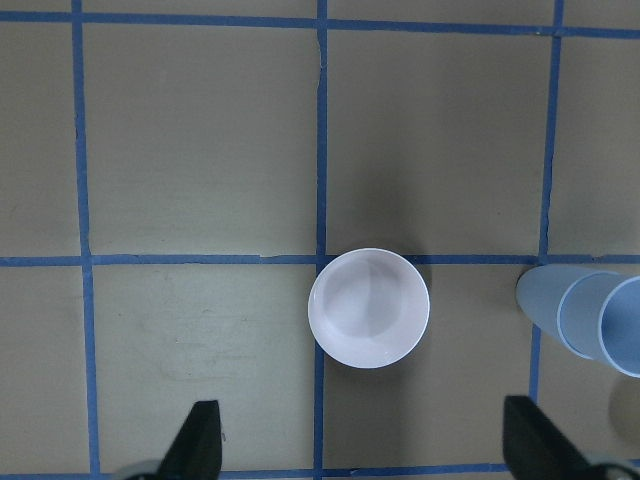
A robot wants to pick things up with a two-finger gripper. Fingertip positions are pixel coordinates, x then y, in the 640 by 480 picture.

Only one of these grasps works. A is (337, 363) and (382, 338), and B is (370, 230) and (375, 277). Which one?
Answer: B

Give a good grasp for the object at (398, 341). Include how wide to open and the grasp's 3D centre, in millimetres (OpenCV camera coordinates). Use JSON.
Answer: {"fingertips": [[349, 328], [369, 373]], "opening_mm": 54, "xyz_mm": [39, 115, 486]}

